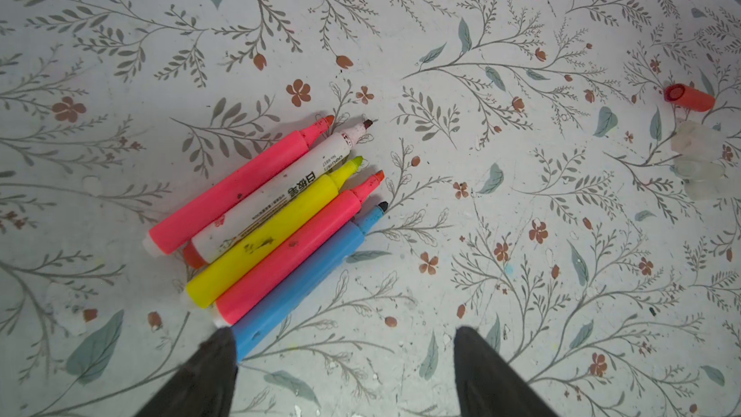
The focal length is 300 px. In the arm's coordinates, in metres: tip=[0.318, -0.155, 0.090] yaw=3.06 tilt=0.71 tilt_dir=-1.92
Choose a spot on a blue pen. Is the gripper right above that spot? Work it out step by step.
Blue pen: at (297, 278)
Where the gripper would land: (312, 296)
Offset right in the image ≈ -0.010 m
Offset up in the image ≈ 0.011 m
Image right, in the arm's axes = (cos(yaw), sin(yaw)) = (cos(3.06), sin(3.06)) = (-0.997, 0.082)
Image up, in the arm's axes = (-sin(yaw), cos(yaw)) = (-0.082, -0.997)
Move = offset right × image right + offset up × image up = -0.010 × (-0.997, 0.082) + 0.011 × (-0.082, -0.997) = (0.009, -0.012) m
Target = tip + move = (0.318, -0.155) + (0.009, -0.012) = (0.327, -0.167) m
Length of the move = √(0.009² + (-0.012)²) = 0.015 m
Lined up (within 0.02 m)? 0.015 < 0.02, so yes
